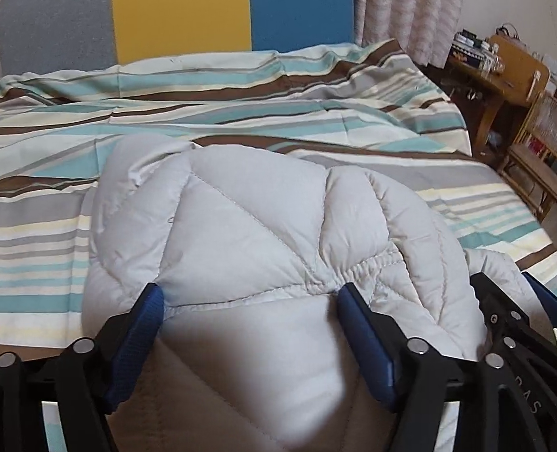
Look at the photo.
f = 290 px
<question>I'd like the distance from the camera to the spot at (316, 146). Measure in centimetres.</question>
<answer>33.9</answer>
<question>Please report the distance between the lens and the spot at (217, 261). Measure in centimetres.</question>
<answer>11.7</answer>
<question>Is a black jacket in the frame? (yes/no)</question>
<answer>No</answer>
